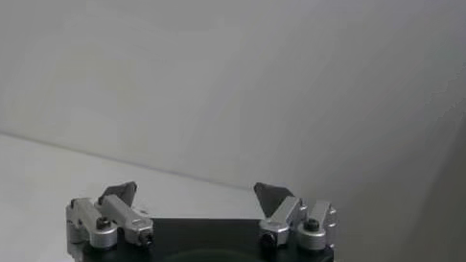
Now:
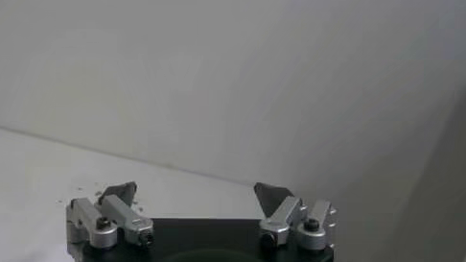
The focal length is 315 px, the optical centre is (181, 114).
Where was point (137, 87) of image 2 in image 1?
[146, 96]
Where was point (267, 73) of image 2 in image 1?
[276, 81]
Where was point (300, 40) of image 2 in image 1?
[310, 49]
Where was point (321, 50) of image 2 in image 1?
[331, 58]
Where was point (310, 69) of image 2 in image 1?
[320, 77]
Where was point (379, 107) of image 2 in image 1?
[391, 115]
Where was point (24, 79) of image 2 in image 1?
[35, 88]
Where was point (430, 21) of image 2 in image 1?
[444, 28]
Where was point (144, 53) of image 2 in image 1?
[153, 62]
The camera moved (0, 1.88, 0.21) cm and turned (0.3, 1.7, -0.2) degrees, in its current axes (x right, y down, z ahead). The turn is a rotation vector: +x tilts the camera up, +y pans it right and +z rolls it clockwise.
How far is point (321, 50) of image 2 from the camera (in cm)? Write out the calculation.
Same point in image 1: (331, 58)
Lens distortion: small
Corrected for the turn = (331, 58) rotated by (-0.3, -1.7, 0.2) degrees = (320, 61)
Disparity in y = 61 - 50 = 11 px
Pixels from centre = 61 - 114 = -53 px
Depth = (focal length * move down - pixels from centre * move ahead) / disparity = (315 * 1.88 - (-53) * 0.21) / 11 = (592.2 - (-11.13)) / 11 = 603.33 / 11 = 54.8 cm
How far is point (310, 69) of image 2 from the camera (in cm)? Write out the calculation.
Same point in image 1: (320, 77)
Lens distortion: small
Corrected for the turn = (320, 77) rotated by (-0.3, -1.7, 0.2) degrees = (309, 80)
Disparity in y = 80 - 69 = 11 px
Pixels from centre = 80 - 114 = -34 px
Depth = (focal length * move down - pixels from centre * move ahead) / disparity = (315 * 1.88 - (-34) * 0.21) / 11 = (592.2 - (-7.14)) / 11 = 599.34 / 11 = 54.5 cm
